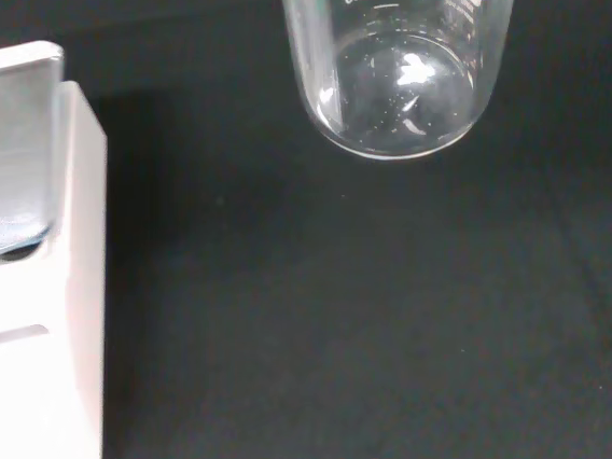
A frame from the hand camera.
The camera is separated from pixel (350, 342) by 13 inches.
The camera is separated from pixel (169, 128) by 17 inches.
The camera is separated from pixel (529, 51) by 17 inches.
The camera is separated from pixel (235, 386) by 13 inches.
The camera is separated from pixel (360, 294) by 14 inches.
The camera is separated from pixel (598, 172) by 15 inches.
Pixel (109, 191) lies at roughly 16 inches from the camera.
